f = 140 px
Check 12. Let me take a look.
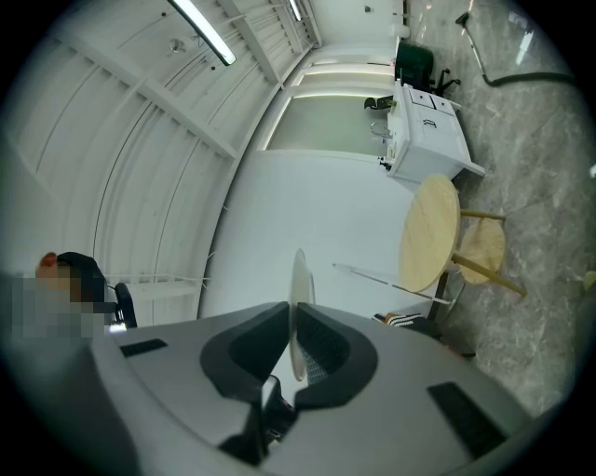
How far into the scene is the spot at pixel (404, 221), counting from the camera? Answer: The depth is 1.09 meters.
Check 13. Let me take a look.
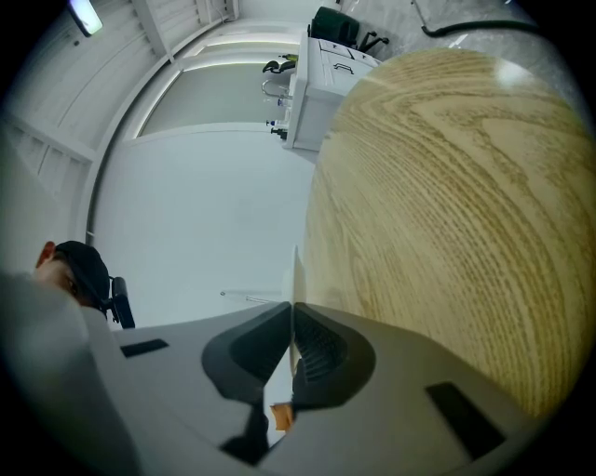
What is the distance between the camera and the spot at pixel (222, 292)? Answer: The depth is 0.79 meters.
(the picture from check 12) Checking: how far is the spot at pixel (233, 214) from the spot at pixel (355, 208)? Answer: I'd say 1.42 meters.
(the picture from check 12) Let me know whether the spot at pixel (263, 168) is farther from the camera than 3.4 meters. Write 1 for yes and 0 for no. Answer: 0
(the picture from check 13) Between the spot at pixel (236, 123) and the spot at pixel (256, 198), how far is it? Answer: Just about 0.69 meters.
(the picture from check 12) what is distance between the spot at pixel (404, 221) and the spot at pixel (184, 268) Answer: That's roughly 2.52 meters.
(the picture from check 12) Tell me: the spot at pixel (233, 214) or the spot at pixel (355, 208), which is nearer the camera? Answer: The spot at pixel (355, 208) is closer to the camera.
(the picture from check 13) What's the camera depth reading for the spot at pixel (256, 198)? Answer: About 0.85 meters from the camera.
